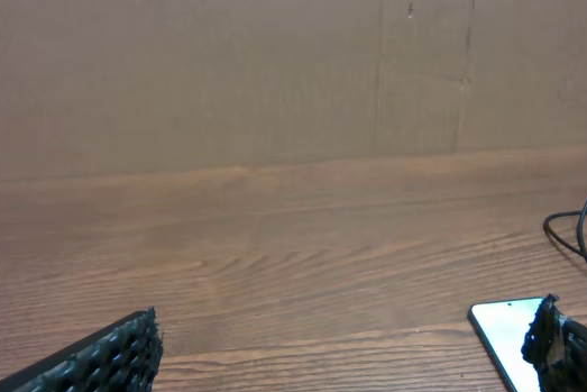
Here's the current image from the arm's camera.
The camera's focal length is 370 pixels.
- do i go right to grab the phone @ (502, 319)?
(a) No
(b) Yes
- (b)
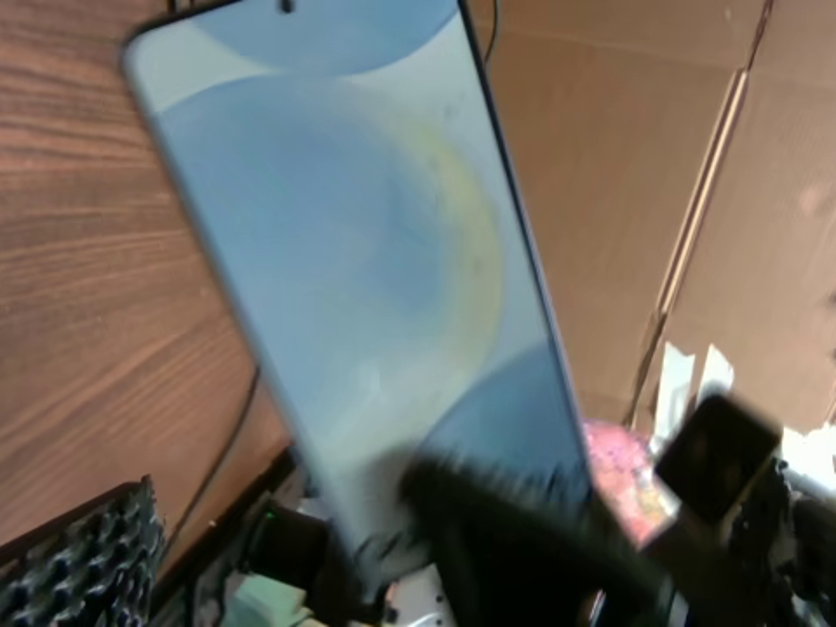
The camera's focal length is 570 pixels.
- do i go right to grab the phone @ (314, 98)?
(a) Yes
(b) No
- (b)
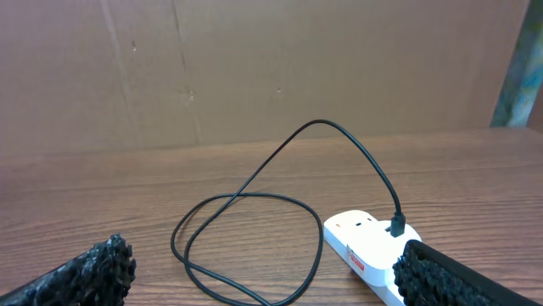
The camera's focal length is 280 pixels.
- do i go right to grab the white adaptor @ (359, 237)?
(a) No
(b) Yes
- (b)
